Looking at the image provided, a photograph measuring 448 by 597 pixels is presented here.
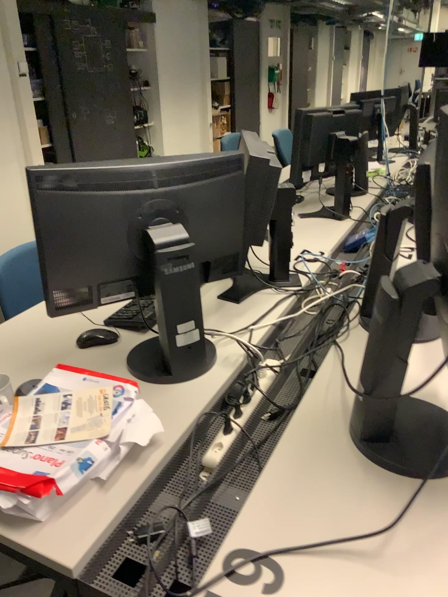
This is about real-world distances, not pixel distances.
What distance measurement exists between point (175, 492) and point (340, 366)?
54cm

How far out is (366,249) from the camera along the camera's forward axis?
2225 millimetres

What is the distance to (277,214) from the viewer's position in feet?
5.06

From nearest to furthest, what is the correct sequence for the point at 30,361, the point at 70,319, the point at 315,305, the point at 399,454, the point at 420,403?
the point at 399,454, the point at 420,403, the point at 30,361, the point at 70,319, the point at 315,305

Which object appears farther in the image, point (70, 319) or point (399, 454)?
point (70, 319)

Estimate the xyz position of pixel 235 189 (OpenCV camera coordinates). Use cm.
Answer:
(3, -27, 132)

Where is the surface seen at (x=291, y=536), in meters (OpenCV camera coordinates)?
(0.11, 0.41, 0.83)

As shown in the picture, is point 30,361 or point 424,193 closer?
point 424,193

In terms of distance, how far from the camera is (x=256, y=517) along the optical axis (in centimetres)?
86

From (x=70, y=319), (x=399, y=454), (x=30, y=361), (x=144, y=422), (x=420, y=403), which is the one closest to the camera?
(x=399, y=454)

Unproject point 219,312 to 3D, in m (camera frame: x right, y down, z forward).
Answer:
(-0.01, 0.07, 1.60)

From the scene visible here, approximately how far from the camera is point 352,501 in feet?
2.93

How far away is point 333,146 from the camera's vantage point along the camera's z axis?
2391 millimetres

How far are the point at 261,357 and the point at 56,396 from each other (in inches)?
22.5

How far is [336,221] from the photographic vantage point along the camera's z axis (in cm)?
249

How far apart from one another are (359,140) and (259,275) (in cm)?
107

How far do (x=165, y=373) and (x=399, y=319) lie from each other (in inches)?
23.9

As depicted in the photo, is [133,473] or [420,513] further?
[133,473]

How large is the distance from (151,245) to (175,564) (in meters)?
0.66

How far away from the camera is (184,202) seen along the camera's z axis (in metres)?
1.24

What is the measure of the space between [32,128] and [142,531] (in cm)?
391

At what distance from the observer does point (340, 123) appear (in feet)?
7.83

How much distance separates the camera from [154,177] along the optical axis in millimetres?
1183
